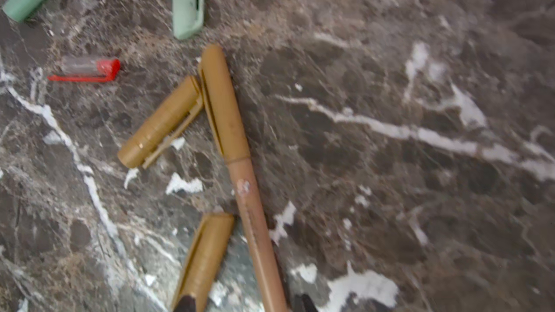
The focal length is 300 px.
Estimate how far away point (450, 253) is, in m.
0.127
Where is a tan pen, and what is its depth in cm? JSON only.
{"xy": [217, 87], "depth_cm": 15.1}
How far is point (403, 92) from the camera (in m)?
0.140
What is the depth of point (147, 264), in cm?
16.1
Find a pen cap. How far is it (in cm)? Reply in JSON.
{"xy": [208, 247], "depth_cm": 14.3}
